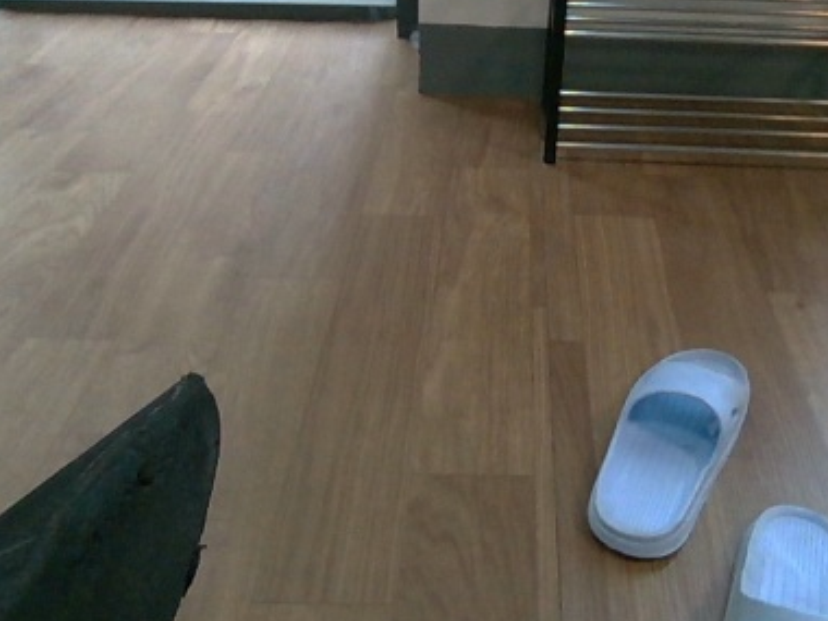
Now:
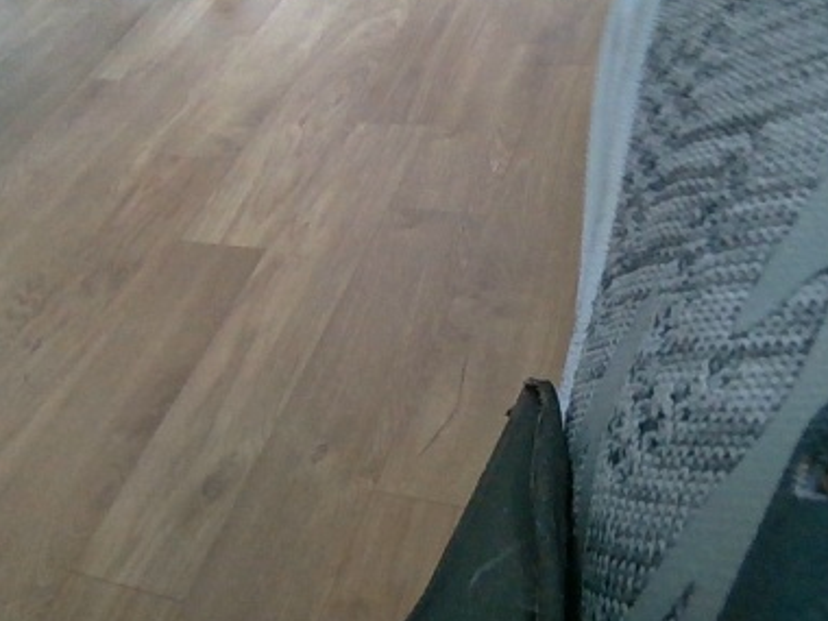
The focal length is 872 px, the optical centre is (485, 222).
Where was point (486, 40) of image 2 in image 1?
[179, 252]
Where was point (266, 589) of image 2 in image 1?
out of view
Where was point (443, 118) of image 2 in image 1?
[128, 334]
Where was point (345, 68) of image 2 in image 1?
[14, 278]
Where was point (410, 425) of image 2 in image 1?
out of view
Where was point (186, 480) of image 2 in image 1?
out of view
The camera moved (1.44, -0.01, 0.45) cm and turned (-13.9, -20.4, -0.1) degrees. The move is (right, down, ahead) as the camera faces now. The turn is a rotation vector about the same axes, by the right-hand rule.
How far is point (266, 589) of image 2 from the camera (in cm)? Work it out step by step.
In image 1: out of view, so can't triangulate
Depth ≈ 61.5 cm
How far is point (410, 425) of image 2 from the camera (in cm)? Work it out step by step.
In image 1: out of view, so can't triangulate
Depth ≈ 68.0 cm
